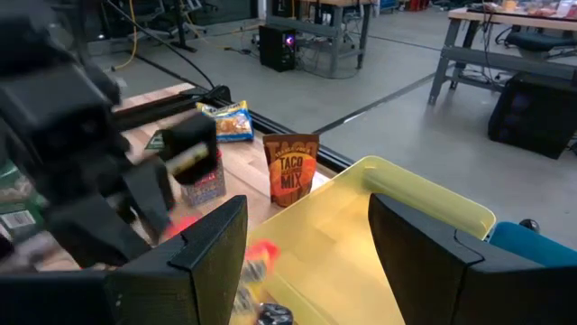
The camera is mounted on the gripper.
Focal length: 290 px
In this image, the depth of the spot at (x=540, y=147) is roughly 216.8 cm.
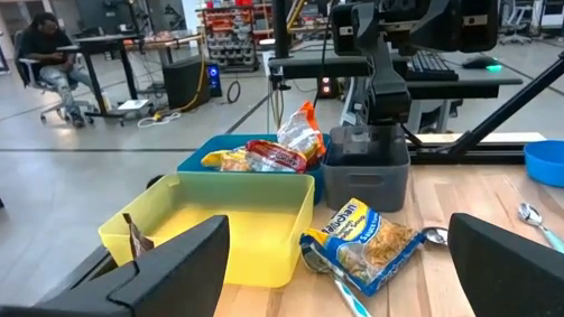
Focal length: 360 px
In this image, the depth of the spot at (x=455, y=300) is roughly 38.0 cm.
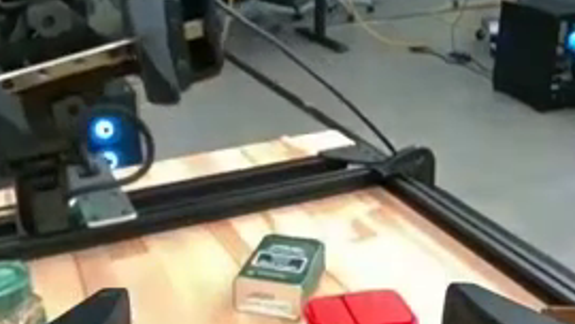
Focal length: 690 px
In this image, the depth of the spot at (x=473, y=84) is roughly 400.0 cm.
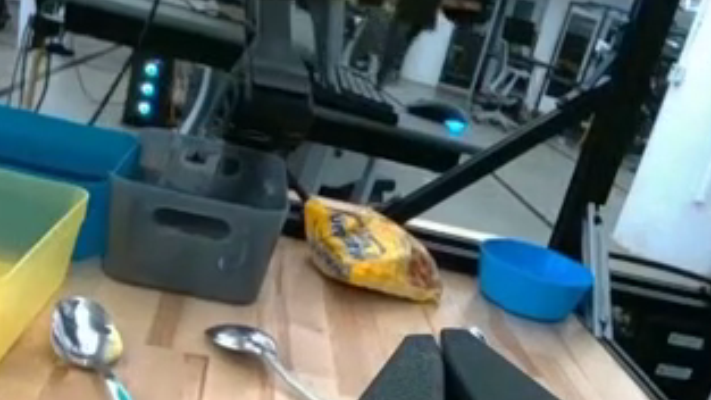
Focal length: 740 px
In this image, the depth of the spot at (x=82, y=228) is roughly 56.9 cm.
